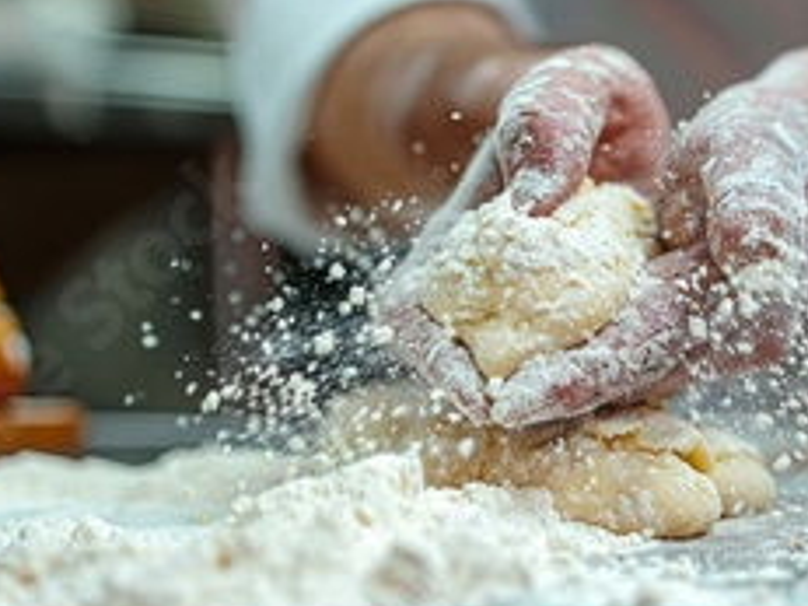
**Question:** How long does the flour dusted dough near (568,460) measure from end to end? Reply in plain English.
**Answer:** The physical length of the flour dusted dough near (568,460) comes to roughly 0.180 m.

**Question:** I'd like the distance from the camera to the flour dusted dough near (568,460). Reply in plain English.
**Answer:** The flour dusted dough near (568,460) has a depth from the camera of 1.050 m.

